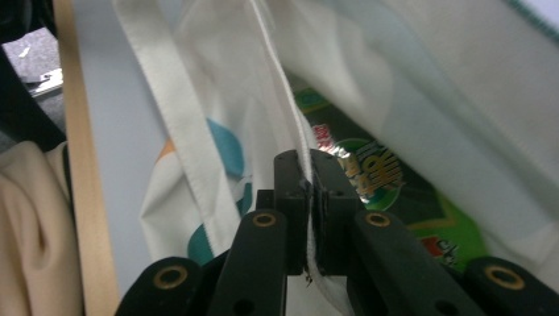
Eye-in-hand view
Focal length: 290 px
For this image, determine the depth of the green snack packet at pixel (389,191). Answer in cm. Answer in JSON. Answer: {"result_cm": 16.8}
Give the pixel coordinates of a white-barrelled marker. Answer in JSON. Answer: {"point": null}
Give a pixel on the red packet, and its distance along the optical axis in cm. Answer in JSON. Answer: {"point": null, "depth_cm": null}
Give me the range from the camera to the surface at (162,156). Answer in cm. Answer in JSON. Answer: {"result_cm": 17.9}
